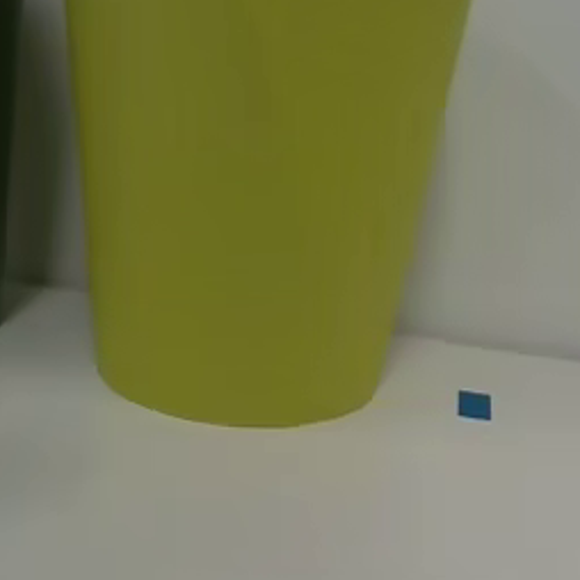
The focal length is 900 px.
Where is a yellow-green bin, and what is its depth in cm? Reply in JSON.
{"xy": [259, 138], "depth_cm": 37.8}
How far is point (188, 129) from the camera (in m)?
0.376
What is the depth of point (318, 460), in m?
0.424
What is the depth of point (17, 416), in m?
0.418
